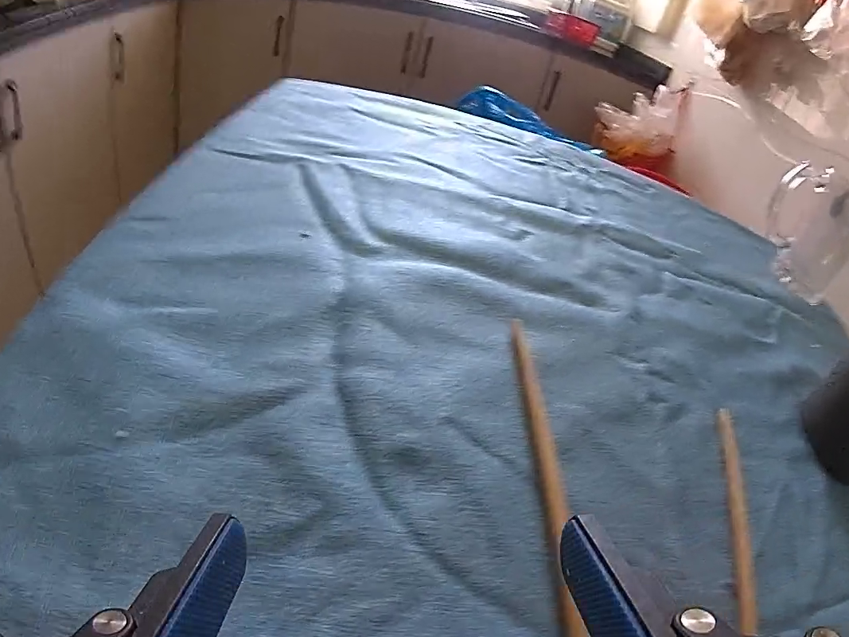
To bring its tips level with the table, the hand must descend 1.0 in.
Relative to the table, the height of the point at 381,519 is 0.0 in.
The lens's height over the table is 5.7 in.
